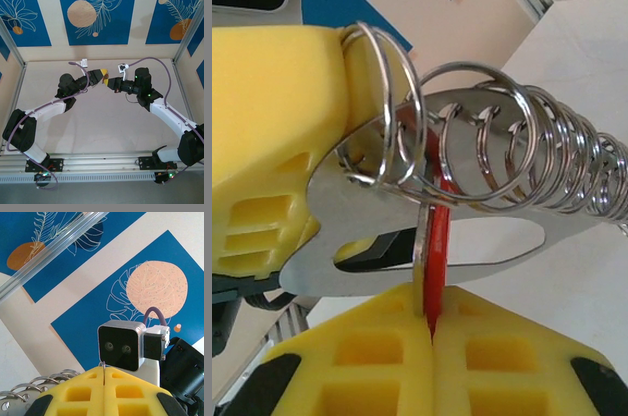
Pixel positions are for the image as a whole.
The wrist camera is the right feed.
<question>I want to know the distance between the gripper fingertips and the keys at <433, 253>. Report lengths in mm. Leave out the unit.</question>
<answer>21</answer>
